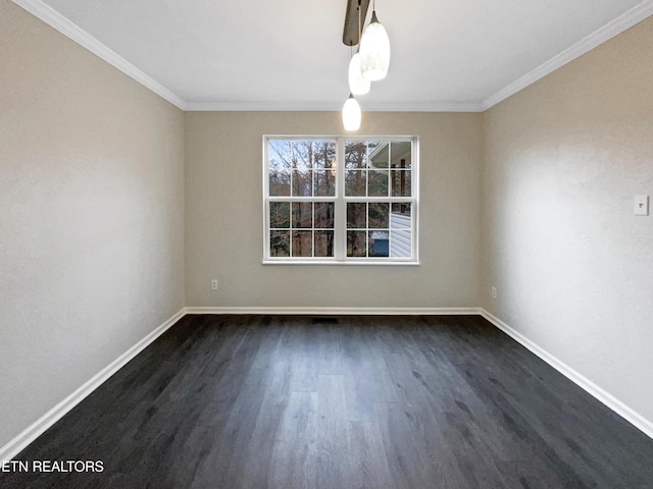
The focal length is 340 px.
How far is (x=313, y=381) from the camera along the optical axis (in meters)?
2.57

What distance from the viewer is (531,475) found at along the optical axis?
166cm

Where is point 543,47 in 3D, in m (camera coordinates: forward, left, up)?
(2.55, -1.61, 1.46)

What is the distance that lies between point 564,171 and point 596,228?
0.55 m

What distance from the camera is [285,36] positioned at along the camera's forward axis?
7.77ft

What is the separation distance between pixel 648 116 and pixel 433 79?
1.67m

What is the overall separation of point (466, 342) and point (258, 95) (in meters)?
3.25

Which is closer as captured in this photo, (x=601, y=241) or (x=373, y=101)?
(x=601, y=241)

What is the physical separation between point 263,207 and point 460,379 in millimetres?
2712

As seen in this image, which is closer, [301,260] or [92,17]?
[92,17]

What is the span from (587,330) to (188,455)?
8.93ft

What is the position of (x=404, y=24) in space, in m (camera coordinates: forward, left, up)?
(2.23, -0.51, 1.43)

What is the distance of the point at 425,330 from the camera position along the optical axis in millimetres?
3600

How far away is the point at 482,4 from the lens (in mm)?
2025

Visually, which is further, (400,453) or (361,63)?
(400,453)

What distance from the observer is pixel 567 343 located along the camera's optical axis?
2.67 meters

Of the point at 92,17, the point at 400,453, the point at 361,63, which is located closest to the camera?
the point at 361,63

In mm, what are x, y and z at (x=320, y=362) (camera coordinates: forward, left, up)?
(2883, 47, -987)

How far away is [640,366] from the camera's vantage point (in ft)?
6.76

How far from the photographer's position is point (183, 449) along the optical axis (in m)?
1.83

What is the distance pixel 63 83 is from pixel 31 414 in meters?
1.99

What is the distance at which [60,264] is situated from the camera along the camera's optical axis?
85.1 inches

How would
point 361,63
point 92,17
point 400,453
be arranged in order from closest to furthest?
point 361,63, point 400,453, point 92,17
